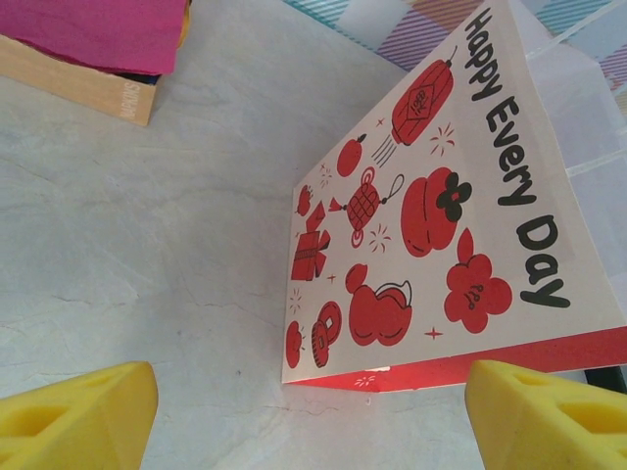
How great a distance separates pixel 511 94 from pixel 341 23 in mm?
504

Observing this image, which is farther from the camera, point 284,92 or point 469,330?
point 284,92

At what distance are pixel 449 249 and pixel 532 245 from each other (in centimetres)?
4.8

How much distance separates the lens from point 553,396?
7.1 centimetres

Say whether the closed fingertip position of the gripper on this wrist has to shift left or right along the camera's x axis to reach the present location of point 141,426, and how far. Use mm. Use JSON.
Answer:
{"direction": "left", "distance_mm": 39}

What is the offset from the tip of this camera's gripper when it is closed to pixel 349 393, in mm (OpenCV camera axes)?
(39, 116, 278)

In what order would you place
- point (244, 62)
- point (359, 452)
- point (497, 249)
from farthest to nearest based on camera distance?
point (244, 62) → point (359, 452) → point (497, 249)

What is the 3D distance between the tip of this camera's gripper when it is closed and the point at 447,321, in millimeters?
136

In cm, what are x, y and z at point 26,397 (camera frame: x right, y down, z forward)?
(-5.3, 3.0, 7.2)

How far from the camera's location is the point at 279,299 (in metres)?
0.37

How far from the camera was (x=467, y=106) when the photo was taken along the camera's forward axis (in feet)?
0.75

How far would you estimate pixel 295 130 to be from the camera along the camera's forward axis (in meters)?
0.47

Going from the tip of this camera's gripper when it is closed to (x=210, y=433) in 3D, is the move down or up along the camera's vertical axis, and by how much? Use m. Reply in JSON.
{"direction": "down", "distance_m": 0.118}

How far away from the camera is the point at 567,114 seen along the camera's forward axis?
10.82 inches

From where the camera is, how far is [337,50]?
588mm

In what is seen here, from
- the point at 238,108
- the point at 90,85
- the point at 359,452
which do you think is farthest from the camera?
the point at 238,108

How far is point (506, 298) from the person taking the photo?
0.18 metres

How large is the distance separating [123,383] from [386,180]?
0.24 m

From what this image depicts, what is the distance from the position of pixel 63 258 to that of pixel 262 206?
18.6cm

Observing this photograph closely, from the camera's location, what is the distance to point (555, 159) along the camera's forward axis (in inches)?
6.76

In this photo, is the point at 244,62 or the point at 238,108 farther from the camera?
the point at 244,62

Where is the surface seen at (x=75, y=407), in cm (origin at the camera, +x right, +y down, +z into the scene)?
(-4.1, 3.1, 6.8)

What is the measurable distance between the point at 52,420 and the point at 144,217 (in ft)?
0.95

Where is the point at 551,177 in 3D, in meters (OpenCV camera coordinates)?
(0.110, -0.026, 0.172)

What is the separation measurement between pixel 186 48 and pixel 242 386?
37.1cm

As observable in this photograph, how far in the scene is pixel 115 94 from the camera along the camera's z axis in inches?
13.13

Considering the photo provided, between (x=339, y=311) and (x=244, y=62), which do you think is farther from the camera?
(x=244, y=62)
